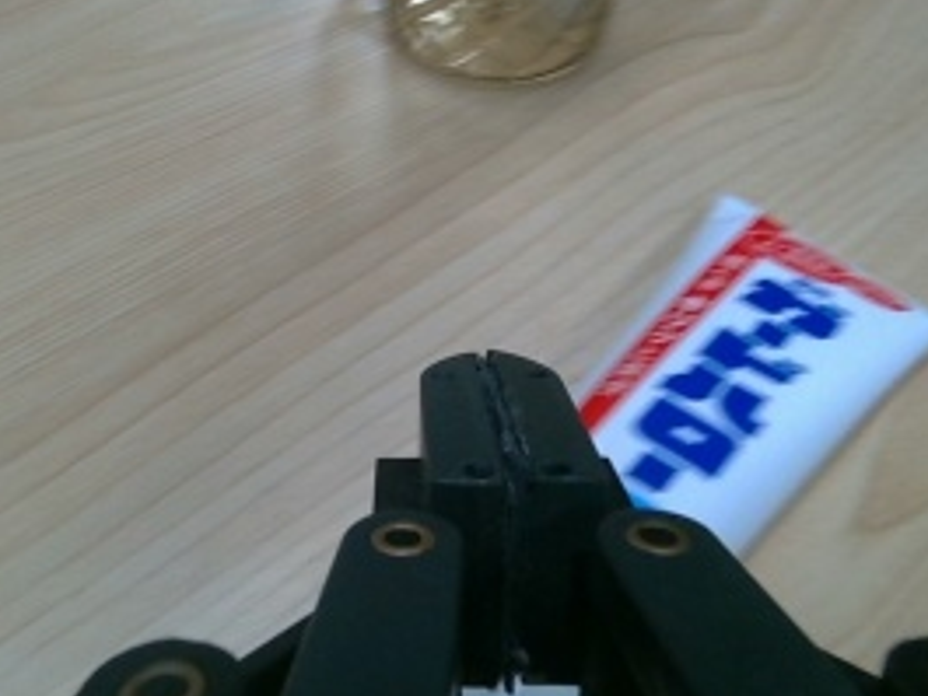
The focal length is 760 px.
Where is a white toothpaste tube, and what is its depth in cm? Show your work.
Location: (772, 348)
Endpoints: (648, 312), (834, 443)
Size in pixels = √((834 - 648)² + (443 - 312)²) = 228 px
Physical size ≈ 5.1 cm
Depth = focal length · physical size / size in pixels = 760 · 5.1 / 228 = 17.0 cm
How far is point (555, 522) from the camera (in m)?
0.08
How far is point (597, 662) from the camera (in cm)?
7.4
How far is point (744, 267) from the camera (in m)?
0.19
